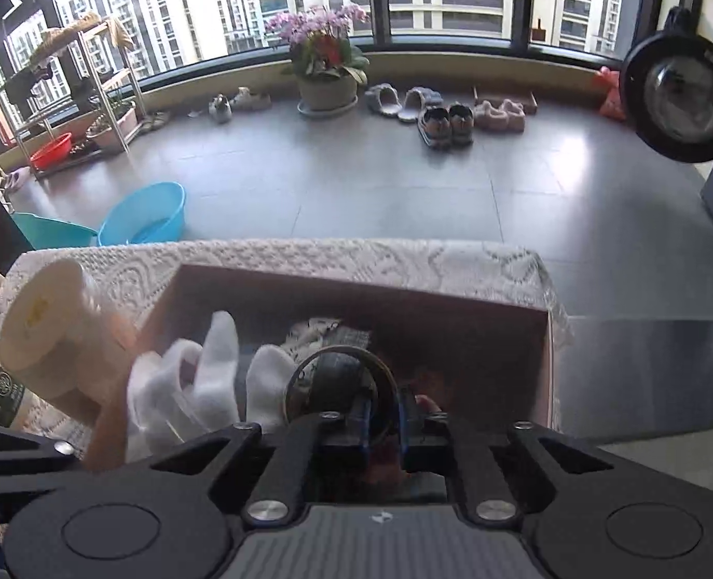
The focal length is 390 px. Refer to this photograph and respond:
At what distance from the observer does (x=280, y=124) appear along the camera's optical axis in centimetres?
158.9

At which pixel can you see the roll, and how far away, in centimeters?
[320, 376], 12.7 centimeters

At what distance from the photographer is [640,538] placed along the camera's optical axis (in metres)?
0.037

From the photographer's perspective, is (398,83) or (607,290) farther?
(398,83)

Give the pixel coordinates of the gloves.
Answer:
(191, 386)

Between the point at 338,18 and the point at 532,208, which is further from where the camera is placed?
the point at 338,18

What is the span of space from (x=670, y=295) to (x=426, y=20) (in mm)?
1608

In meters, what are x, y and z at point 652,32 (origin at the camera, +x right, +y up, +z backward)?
(1.383, 1.276, -1.125)

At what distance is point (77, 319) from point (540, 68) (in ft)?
6.409

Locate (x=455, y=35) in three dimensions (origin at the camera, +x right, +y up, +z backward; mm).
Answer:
(464, 1263, -1566)

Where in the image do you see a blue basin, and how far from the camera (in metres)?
[144,214], 1.238 metres

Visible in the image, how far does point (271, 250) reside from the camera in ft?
0.926

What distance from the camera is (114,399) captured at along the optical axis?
0.155 meters

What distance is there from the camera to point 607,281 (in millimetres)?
867

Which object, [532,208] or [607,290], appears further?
[532,208]

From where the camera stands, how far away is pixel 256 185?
130.2 centimetres

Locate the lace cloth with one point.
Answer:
(326, 261)

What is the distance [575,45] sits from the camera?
1.451 m

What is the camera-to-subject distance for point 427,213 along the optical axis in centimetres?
109.9

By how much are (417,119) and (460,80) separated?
42.2cm
